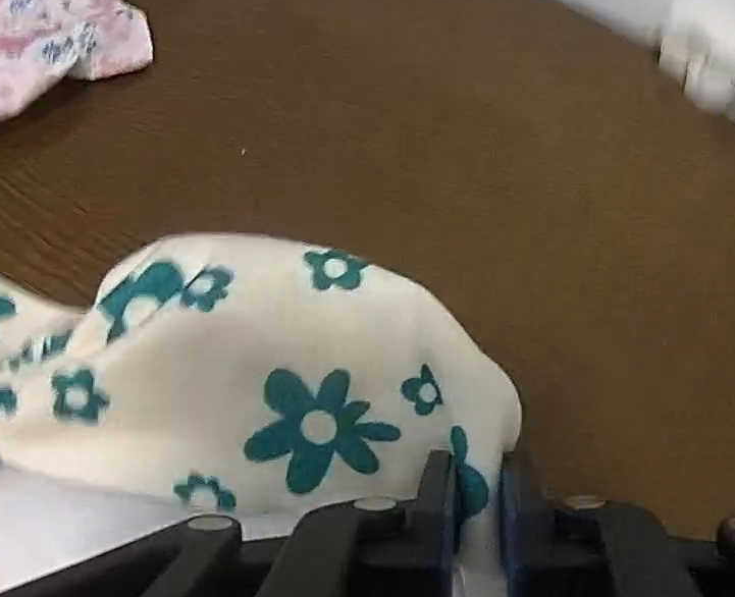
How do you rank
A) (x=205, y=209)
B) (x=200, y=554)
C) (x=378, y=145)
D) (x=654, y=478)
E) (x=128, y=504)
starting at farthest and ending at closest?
1. (x=378, y=145)
2. (x=205, y=209)
3. (x=654, y=478)
4. (x=128, y=504)
5. (x=200, y=554)

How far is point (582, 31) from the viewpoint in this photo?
0.410 metres

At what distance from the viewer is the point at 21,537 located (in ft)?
0.589

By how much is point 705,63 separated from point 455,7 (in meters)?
0.146

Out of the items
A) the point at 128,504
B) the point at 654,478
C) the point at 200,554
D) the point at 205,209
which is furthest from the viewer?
the point at 205,209

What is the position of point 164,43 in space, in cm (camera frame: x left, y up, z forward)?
(9.4, 11.4, 32.5)

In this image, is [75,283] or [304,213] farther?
[304,213]

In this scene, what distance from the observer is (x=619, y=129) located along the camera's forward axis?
354mm

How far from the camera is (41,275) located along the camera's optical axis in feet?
0.785

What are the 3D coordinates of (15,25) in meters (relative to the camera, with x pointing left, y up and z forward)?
(0.151, 0.111, 0.282)

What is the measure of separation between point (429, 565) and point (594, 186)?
26.3 centimetres

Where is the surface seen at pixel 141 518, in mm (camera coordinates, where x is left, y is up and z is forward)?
(56, -52, 174)

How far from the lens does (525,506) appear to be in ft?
0.349

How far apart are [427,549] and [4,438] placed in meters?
0.133

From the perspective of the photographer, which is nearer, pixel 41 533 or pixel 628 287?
pixel 41 533

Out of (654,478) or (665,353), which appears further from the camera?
(665,353)

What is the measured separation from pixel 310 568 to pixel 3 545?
0.135 metres

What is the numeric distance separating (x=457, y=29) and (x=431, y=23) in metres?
0.014

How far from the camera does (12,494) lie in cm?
18.3

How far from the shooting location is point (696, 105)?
388 millimetres

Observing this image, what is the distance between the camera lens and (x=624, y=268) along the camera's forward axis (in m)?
0.294

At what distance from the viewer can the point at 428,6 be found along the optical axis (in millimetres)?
388

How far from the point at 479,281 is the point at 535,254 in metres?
0.030
